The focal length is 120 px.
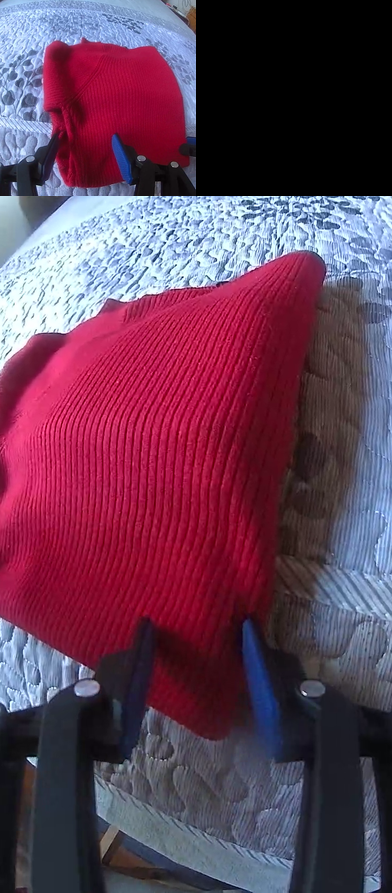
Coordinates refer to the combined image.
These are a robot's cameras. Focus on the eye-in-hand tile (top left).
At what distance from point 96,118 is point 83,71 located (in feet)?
0.247

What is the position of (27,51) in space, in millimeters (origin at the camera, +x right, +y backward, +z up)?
(-158, -224, 111)

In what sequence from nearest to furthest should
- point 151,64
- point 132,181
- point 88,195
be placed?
point 132,181 < point 88,195 < point 151,64

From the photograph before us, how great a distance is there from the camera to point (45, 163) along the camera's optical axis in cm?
6.7

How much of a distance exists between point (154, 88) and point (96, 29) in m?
0.275

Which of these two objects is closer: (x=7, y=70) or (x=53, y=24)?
(x=7, y=70)

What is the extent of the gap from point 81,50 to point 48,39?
0.406 feet

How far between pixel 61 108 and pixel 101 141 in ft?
0.205

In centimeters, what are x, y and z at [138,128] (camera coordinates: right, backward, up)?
(5.4, -14.6, -3.9)

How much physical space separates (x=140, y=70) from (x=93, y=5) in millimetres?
504

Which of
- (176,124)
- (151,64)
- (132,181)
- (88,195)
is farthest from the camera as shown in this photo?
(151,64)

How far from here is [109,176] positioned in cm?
11.8

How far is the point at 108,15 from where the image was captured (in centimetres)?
42.1

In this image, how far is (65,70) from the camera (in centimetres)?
17.1

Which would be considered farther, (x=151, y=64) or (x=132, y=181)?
(x=151, y=64)

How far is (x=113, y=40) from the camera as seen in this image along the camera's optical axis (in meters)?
0.310

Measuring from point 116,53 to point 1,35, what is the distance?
0.360 m

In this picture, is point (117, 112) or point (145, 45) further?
point (145, 45)

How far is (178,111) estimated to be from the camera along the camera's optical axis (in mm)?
170

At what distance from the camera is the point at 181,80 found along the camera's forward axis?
10.67 inches

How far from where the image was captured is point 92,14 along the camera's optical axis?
0.398 m

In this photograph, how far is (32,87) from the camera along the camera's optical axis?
17.9cm

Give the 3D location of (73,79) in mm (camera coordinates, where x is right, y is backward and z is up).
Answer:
(-34, -165, 27)
